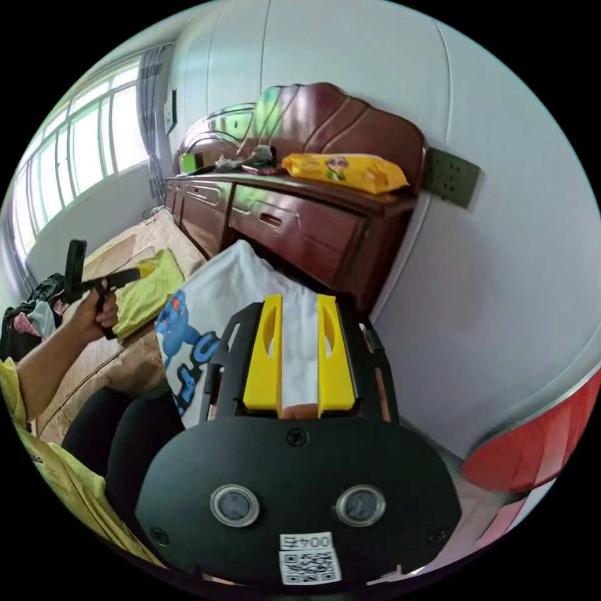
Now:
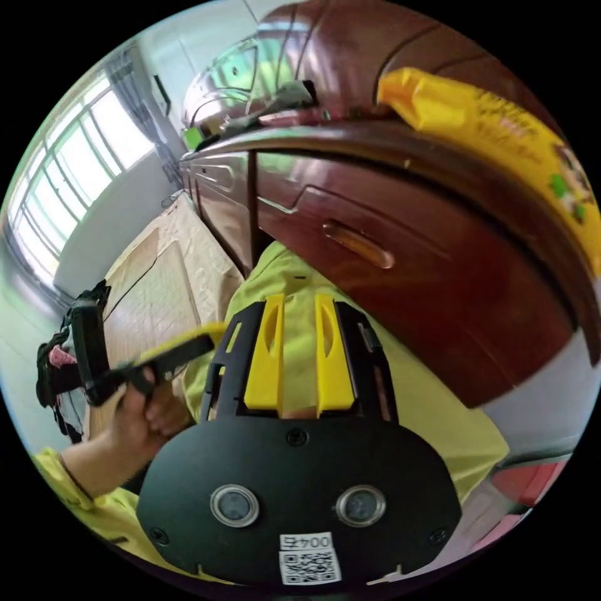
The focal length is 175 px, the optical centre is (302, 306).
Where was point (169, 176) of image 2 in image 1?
[153, 191]
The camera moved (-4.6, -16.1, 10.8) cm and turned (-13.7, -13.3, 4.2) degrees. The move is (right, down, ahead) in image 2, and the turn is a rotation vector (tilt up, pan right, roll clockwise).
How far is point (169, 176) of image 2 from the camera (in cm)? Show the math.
Match in image 1: (153, 191)
Lens distortion: too large to triangulate
Depth by eye ≈ 149.0 cm
